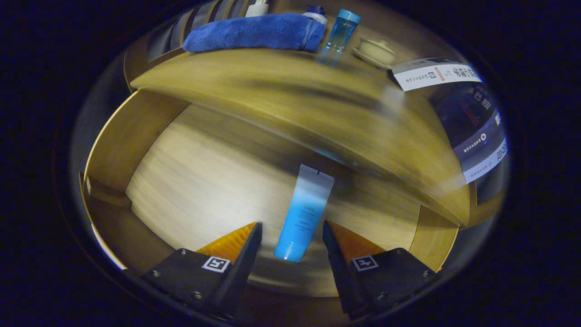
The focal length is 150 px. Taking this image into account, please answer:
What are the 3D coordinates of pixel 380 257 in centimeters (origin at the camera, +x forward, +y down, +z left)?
(6.6, 6.3, -5.4)

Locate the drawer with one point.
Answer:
(136, 136)

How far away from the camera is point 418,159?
0.267 ft

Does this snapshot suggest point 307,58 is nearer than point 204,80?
No

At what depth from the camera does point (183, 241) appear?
124mm

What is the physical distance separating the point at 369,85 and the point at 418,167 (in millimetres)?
99

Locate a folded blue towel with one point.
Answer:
(254, 32)

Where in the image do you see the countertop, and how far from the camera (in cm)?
[281,86], 7.8 cm

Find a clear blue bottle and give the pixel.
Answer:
(340, 32)

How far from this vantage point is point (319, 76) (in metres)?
0.093

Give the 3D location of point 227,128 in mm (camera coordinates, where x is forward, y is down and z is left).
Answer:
(186, -66, 94)

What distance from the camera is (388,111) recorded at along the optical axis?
0.095 m

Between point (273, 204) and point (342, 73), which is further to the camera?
point (273, 204)

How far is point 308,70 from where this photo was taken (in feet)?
0.310

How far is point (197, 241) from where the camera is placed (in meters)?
0.129

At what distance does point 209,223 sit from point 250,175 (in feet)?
0.271

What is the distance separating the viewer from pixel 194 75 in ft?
0.233

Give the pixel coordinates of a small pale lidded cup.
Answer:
(376,50)

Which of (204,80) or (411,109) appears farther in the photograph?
(411,109)

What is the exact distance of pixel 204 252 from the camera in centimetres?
7.5

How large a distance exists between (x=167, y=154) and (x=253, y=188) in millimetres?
148

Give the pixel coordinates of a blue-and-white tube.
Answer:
(303, 213)

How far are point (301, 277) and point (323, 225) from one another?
8.5 centimetres
